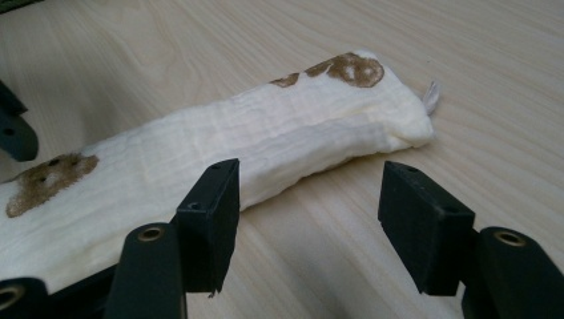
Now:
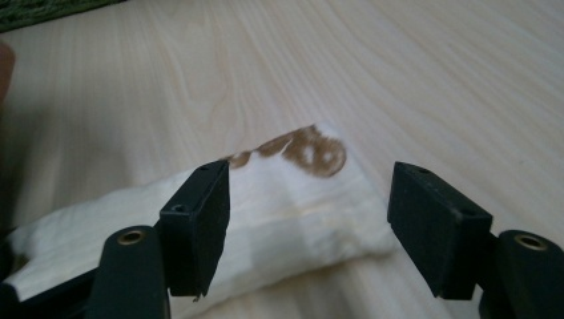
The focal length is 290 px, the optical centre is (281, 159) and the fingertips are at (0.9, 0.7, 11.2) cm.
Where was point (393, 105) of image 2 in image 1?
[324, 41]
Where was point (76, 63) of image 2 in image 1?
[10, 55]
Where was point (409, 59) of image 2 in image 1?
[329, 7]
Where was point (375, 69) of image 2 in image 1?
[303, 18]
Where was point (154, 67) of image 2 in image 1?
[98, 47]
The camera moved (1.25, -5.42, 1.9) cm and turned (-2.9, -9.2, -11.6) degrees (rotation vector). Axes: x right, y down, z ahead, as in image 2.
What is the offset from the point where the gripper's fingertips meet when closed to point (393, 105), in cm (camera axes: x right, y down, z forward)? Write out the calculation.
Same point in image 1: (324, 41)
Lens distortion: small
With the camera's turn undone = (324, 41) rotated by (2.9, 9.2, 11.6) degrees = (401, 35)
Parallax in y = 35 - 105 = -70 px
Pixels from centre = 35 - 159 = -124 px
Depth = (focal length × move down - pixels from centre × move ahead) / parallax = (290 × (-5.42) - (-124) × 1.9) / (-70) = (-1571.8 - (-235.6)) / (-70) = -1336.2 / (-70) = 19.1 cm
Right of the camera = (x - centre x) × depth / focal length = (393 - 281) × 19.1 / 290 = 7.4 cm
Down from the camera = (y - centre y) × depth / focal length = (105 - 159) × 19.1 / 290 = -3.6 cm
Offset = (right, down, depth) - fingertips = (7.4, -3.6, 19.1) - (0.9, 0.7, 11.2) = (6.5, -4.3, 7.9) cm
Between the fingers? no
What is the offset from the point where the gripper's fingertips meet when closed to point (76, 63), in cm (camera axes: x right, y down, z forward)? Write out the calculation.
Same point in image 1: (10, 55)
Lens distortion: small
With the camera's turn undone = (10, 55) rotated by (2.9, 9.2, 11.6) degrees = (105, 8)
Parallax in y = 8 - 63 = -55 px
Pixels from centre = 8 - 159 = -151 px
Depth = (focal length × move down - pixels from centre × move ahead) / parallax = (290 × (-5.42) - (-151) × 1.9) / (-55) = (-1571.8 - (-286.9)) / (-55) = -1284.9 / (-55) = 23.4 cm
Right of the camera ≈ -16.8 cm
Down from the camera ≈ -7.8 cm
Offset = (right, down, depth) - fingertips = (-16.8, -7.8, 23.4) - (0.9, 0.7, 11.2) = (-17.7, -8.5, 12.2) cm
Between the fingers? no
